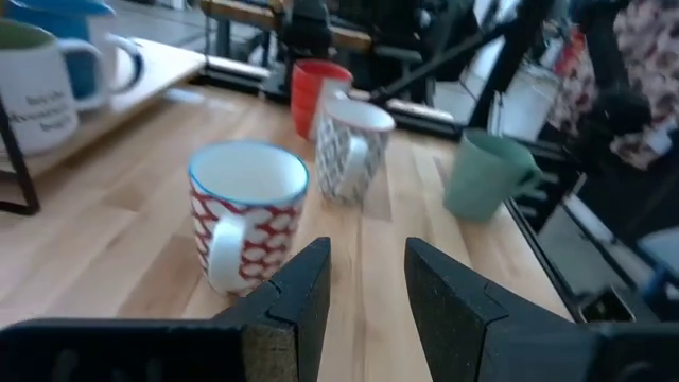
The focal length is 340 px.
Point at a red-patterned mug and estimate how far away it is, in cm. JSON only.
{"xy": [248, 178], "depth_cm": 26.3}
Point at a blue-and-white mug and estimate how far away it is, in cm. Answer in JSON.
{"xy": [74, 19], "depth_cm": 31.8}
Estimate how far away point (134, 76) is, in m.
0.377
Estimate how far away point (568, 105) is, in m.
2.718
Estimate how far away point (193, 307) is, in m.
0.262
